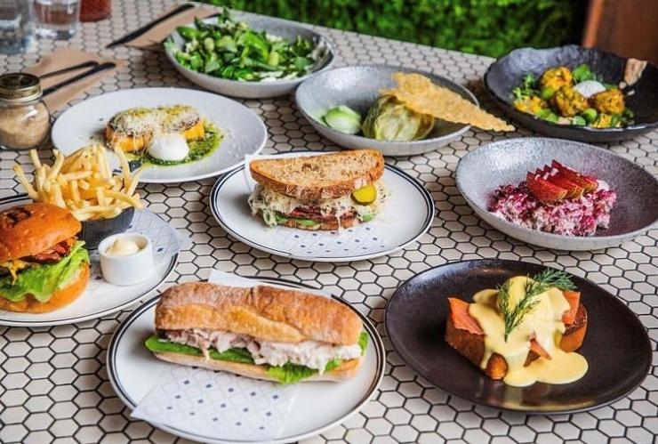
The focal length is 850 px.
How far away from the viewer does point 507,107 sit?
8.76 feet

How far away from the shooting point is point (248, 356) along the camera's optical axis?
1584mm

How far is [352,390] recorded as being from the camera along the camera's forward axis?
1.58 m

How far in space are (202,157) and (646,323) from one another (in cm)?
128

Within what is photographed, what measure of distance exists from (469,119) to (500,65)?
52cm

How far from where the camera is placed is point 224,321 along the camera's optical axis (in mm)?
1571

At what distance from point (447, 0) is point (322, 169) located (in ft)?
9.98

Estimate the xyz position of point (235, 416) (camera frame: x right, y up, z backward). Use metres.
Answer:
(-0.17, -0.35, -1.52)

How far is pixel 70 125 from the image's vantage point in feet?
8.29

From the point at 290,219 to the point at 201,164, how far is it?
43 centimetres

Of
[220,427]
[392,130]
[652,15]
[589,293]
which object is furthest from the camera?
[652,15]

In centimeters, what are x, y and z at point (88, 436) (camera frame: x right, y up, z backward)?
(-43, -38, -152)

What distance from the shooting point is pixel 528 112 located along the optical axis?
106 inches

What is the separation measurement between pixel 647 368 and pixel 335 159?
0.93 metres

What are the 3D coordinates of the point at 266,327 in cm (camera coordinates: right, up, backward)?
(-12, -19, -156)

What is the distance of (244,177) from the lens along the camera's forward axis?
2.30 metres

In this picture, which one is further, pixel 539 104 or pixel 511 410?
pixel 539 104

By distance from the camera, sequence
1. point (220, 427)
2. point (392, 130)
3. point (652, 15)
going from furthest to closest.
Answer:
point (652, 15), point (392, 130), point (220, 427)

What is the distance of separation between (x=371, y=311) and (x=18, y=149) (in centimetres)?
120

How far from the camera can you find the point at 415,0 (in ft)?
16.2

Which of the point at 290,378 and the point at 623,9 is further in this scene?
the point at 623,9

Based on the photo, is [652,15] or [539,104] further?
[652,15]

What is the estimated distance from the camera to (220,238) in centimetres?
212
